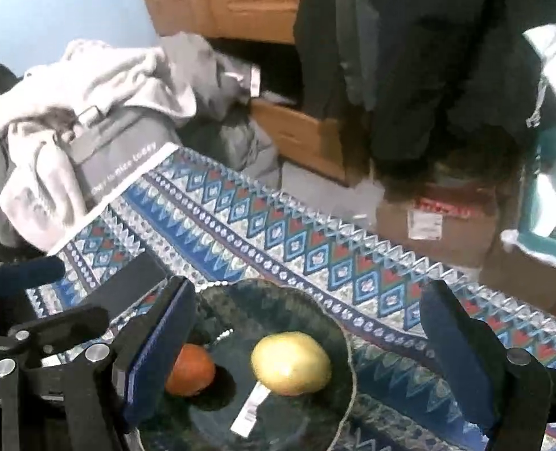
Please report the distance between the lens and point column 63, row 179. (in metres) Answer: approx. 0.531 metres
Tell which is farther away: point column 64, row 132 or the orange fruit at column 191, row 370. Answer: point column 64, row 132
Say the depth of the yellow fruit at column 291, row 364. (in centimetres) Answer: approx. 31.1 centimetres
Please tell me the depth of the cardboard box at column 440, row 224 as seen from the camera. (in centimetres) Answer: approx. 68.2 centimetres
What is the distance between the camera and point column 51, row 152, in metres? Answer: approx. 0.509 metres
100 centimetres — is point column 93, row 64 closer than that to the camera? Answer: yep
